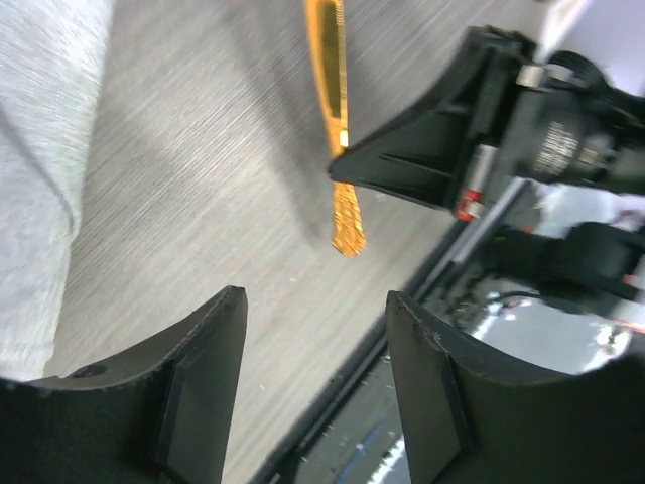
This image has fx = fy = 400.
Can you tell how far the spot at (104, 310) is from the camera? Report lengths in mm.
242 mm from the camera.

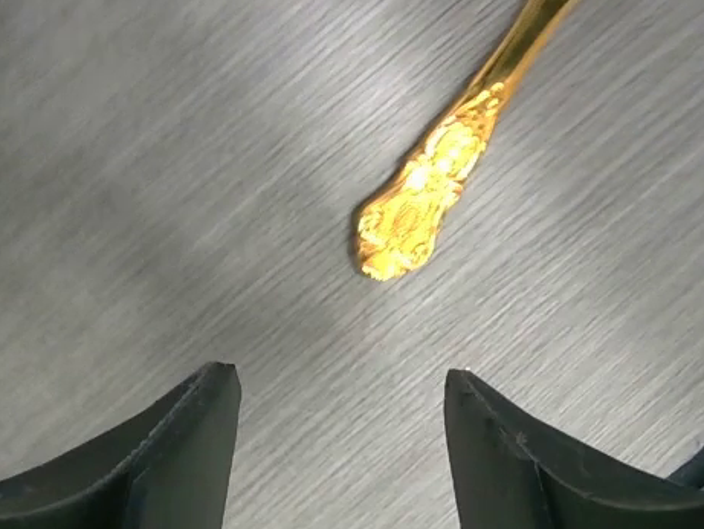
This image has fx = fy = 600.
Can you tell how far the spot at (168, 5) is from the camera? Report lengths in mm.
155 mm from the camera.

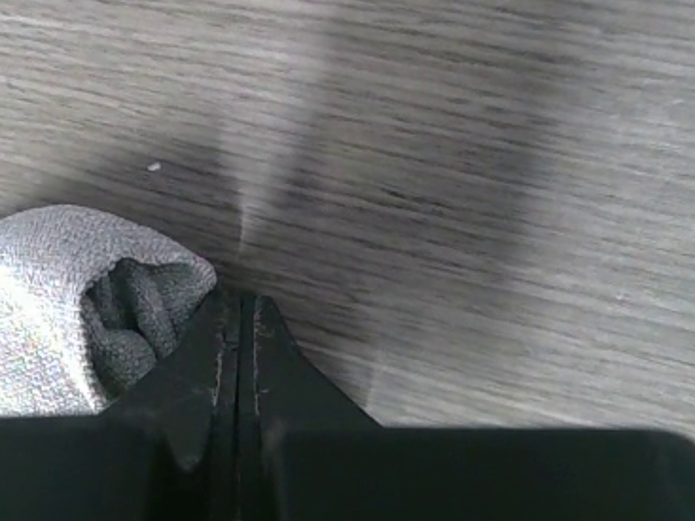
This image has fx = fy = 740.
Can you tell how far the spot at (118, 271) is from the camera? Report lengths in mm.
143 mm from the camera.

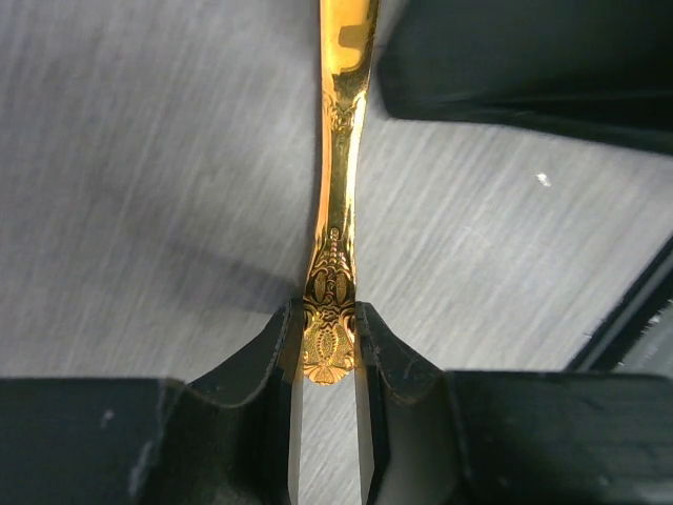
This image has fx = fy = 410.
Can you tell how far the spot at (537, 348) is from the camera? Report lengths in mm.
214 mm from the camera.

